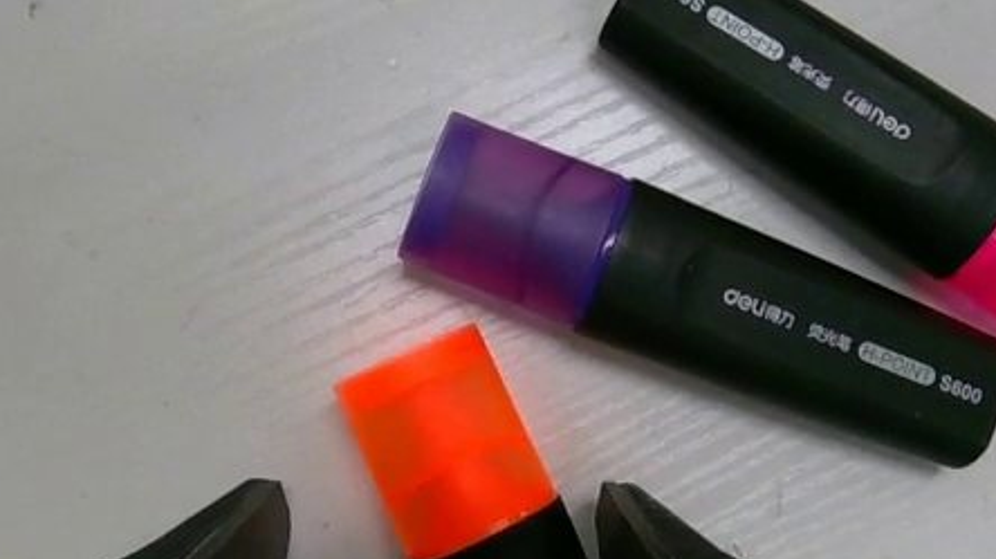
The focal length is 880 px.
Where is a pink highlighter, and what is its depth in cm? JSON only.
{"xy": [927, 171], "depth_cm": 14.4}
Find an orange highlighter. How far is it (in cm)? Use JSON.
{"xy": [478, 515], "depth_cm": 13.8}
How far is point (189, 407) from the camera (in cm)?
15.3
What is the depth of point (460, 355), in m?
0.14
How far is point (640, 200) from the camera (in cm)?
14.1
